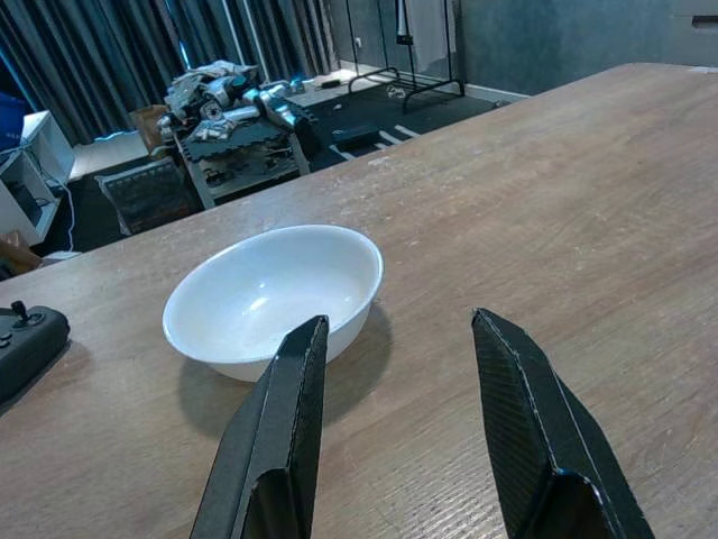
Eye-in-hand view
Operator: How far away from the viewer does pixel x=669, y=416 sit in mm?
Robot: 228
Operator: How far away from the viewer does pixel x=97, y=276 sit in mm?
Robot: 481
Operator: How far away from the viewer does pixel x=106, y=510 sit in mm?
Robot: 247
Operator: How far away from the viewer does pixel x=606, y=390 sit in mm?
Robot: 248
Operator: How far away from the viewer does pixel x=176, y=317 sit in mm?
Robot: 310
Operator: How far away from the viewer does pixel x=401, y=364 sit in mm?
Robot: 294
